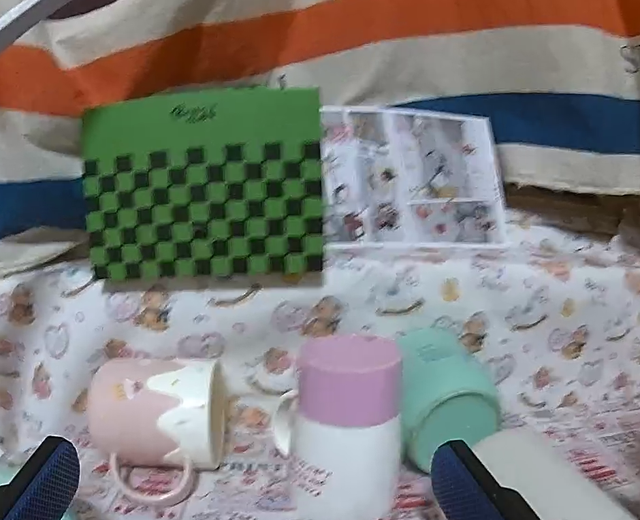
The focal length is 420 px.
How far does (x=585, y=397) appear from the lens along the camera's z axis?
383mm

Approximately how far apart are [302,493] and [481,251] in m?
0.292

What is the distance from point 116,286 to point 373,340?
20.1 cm

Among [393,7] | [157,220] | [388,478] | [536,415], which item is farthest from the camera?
[393,7]

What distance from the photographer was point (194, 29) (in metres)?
0.339

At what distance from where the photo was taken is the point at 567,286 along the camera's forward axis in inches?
13.79

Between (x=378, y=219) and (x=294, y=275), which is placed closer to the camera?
(x=294, y=275)

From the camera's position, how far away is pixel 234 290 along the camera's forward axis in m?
0.314

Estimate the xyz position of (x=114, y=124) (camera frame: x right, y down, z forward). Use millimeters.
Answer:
(-142, -103, 265)

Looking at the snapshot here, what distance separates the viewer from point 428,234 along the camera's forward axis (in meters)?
0.434

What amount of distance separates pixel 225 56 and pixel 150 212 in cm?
19.8

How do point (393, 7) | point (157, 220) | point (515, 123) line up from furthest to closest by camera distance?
point (515, 123), point (393, 7), point (157, 220)

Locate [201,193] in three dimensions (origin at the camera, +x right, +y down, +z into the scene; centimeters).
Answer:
(-8.2, -4.8, 28.4)

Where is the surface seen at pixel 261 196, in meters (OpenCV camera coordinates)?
(-0.040, -0.045, 0.290)

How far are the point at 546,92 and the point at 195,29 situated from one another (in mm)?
374

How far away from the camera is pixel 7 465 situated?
16.1 cm

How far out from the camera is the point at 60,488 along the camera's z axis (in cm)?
8.0

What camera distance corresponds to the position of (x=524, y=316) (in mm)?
351

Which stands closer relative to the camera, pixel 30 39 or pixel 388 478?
pixel 388 478

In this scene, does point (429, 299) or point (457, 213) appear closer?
point (429, 299)

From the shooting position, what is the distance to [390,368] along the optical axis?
0.744 ft

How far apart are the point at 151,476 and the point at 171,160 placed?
231 millimetres

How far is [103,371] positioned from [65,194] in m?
0.182
